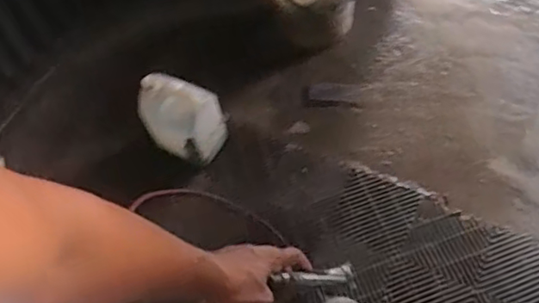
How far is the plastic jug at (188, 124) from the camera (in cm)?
157.8
